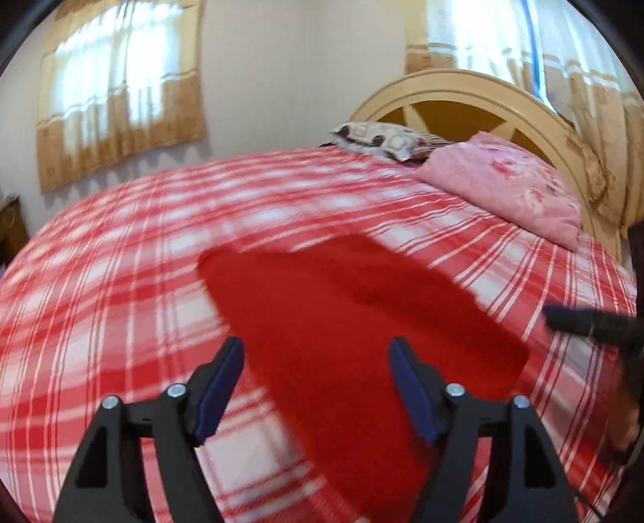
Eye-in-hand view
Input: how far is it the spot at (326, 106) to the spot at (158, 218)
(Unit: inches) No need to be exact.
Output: 72 in
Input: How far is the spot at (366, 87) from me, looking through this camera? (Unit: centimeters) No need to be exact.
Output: 137 cm
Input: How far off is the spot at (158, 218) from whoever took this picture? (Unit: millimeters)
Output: 468 mm
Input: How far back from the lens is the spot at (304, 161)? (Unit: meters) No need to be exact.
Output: 0.95 m
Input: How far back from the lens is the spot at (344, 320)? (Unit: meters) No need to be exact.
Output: 0.19 m
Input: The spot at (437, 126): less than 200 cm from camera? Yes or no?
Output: yes
